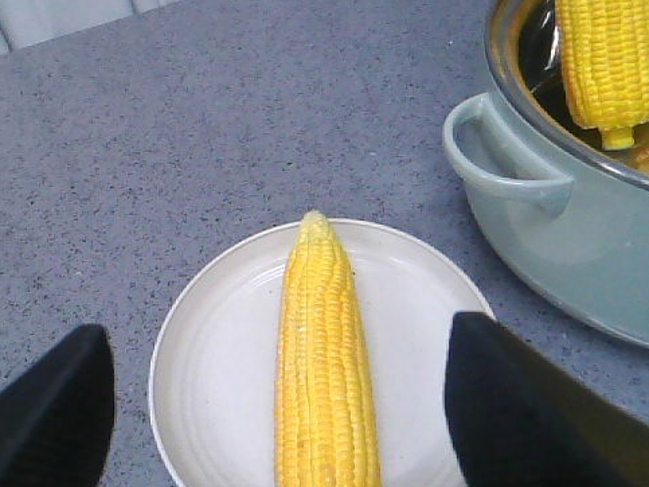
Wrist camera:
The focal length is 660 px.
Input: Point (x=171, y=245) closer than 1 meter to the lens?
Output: yes
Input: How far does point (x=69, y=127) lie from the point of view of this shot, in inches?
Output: 22.1 inches
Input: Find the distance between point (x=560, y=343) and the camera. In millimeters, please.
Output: 401 millimeters
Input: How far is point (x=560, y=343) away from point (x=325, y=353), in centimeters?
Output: 14.4 centimeters
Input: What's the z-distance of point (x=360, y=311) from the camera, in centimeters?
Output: 41.9 centimeters
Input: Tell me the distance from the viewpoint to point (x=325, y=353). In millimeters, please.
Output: 351 millimeters
